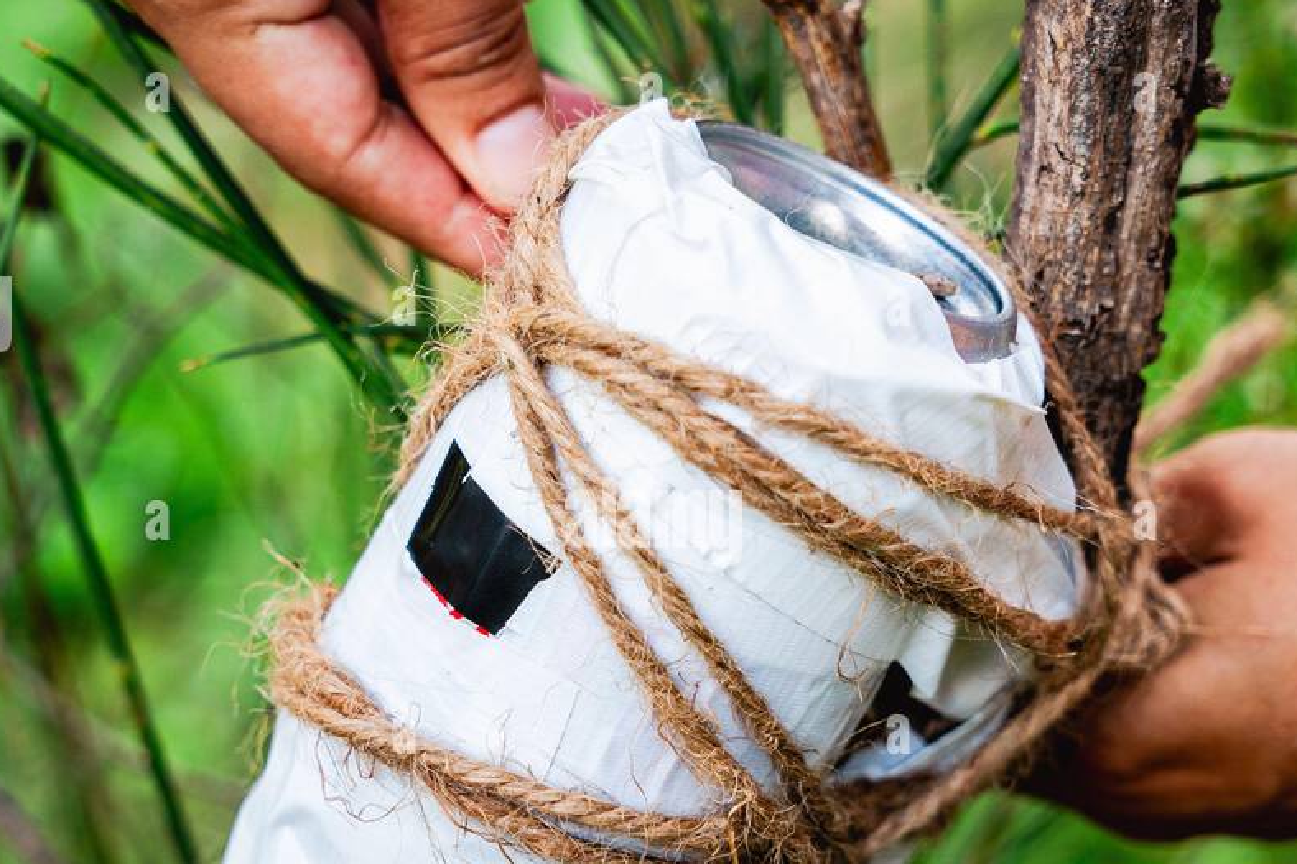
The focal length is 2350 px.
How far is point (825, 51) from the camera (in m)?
0.285
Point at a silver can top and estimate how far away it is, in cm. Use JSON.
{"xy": [869, 227], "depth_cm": 25.7}
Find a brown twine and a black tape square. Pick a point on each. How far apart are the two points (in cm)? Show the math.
Brown twine: at (748, 817), depth: about 25.7 cm
Black tape square: at (474, 550), depth: about 25.4 cm
Gap in the image plane: about 4.2 cm
Depth gap = 25.7 - 25.4 = 0.3 cm
Straight-line distance = sqrt(gap in the image plane^2 + depth gap^2) = sqrt(4.2^2 + 0.3^2) = 4.2 cm
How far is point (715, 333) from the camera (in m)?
0.244
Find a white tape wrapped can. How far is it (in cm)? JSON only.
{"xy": [539, 668], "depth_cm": 25.3}
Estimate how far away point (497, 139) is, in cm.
29.7
